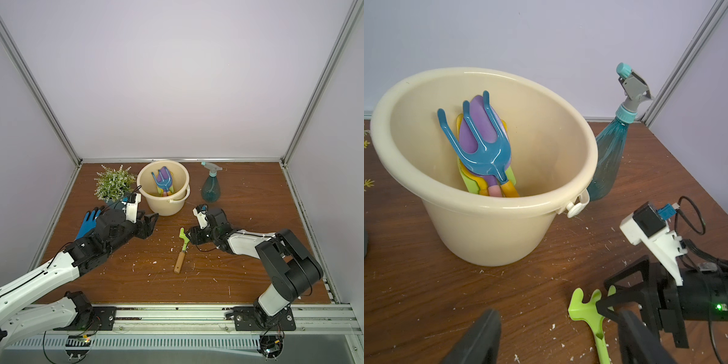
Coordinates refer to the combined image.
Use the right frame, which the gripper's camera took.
Which ways, and how much each, should the gripper shift so its fingertips land on the blue rake @ (482, 151)?
[a] left 10.1 cm, up 1.2 cm, forward 21.2 cm
[b] right 10.1 cm, up 1.2 cm, forward 21.2 cm
[a] left 10.1 cm, up 1.2 cm, forward 21.2 cm

